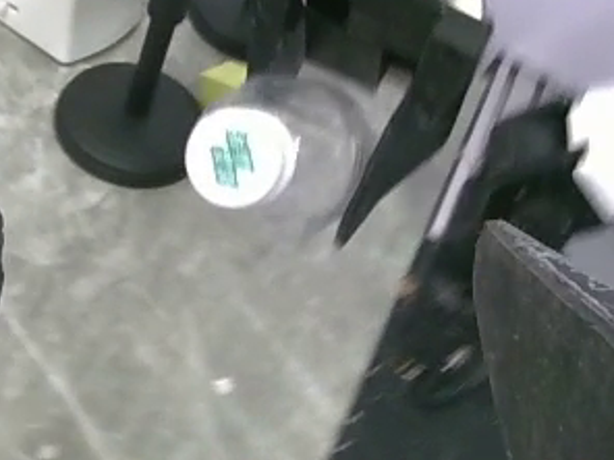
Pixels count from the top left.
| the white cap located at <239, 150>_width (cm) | 3.1 |
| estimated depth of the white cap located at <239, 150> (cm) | 24.0 |
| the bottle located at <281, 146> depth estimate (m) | 0.241 |
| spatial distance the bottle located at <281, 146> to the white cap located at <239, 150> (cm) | 1.2 |
